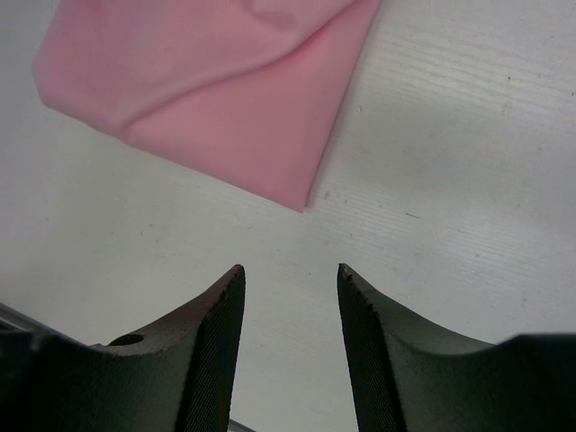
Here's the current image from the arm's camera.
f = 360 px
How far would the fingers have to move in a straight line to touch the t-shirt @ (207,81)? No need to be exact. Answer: 0.17 metres in a straight line.
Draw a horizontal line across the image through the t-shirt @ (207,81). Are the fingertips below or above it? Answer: In the image, the fingertips are below the t-shirt @ (207,81).
